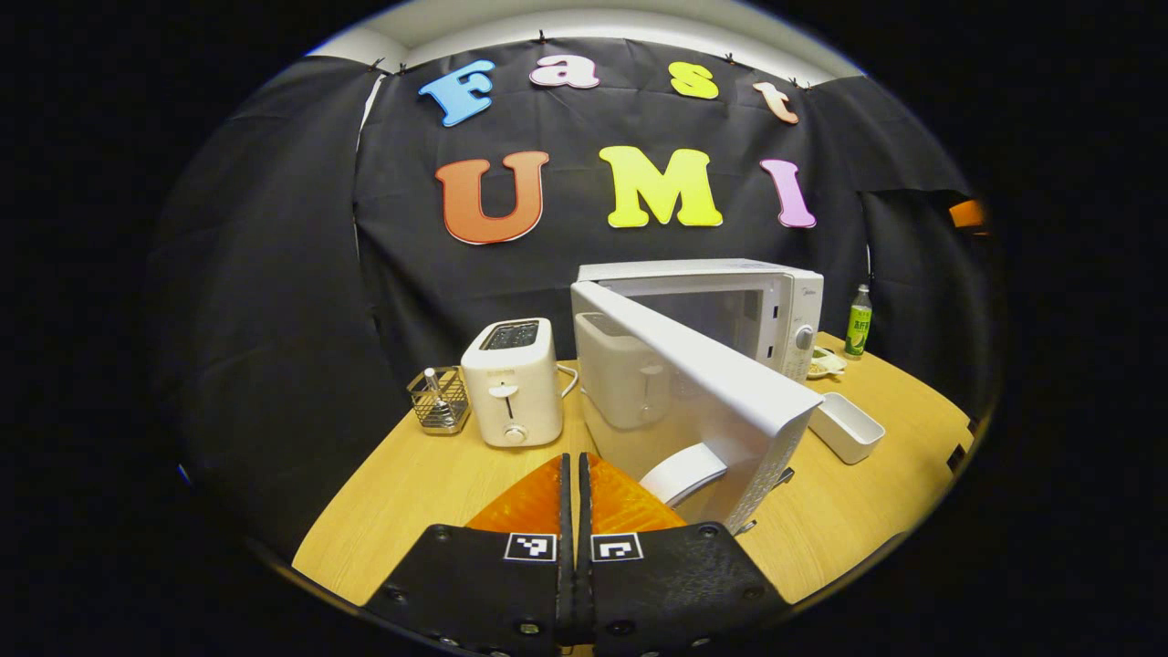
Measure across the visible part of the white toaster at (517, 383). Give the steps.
Actual size ≈ 12.3 cm
Edges: (467, 391), (557, 377)
Size in the image = √((557 − 467)² + (391 − 377)²) = 91 px
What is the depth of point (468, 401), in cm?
49.3
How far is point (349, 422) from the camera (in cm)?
56.3
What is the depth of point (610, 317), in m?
0.227
